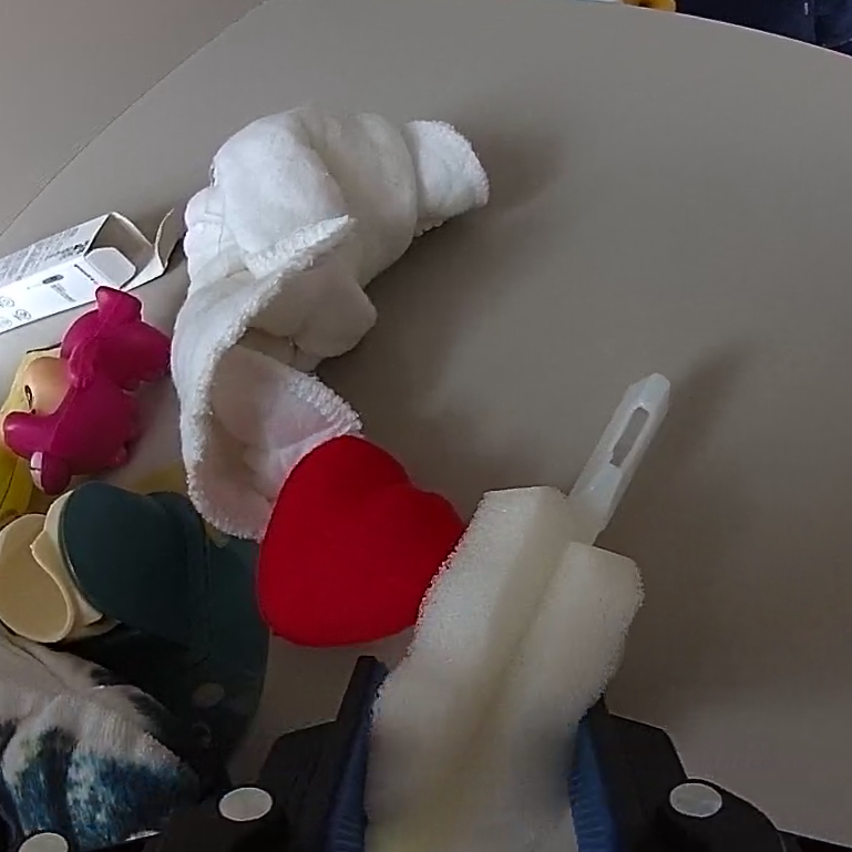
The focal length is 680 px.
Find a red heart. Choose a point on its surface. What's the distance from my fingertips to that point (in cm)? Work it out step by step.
Where the fingertips would meet: pixel (477, 692), depth ≈ 12.9 cm
Red heart: pixel (351, 552), depth ≈ 12.9 cm
Forward = object depth − fingertip depth = 12.9 − 12.9 = 0.0 cm
Right of the fingertips ≈ -2.4 cm
Down from the fingertips ≈ -2.7 cm
Distance = √(forward² + right² + down²) = √(0.0² + (-2.4)² + (-2.7)²) = 3.6 cm
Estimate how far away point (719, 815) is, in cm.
7.3
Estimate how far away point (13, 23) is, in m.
0.256
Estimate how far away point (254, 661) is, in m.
0.156
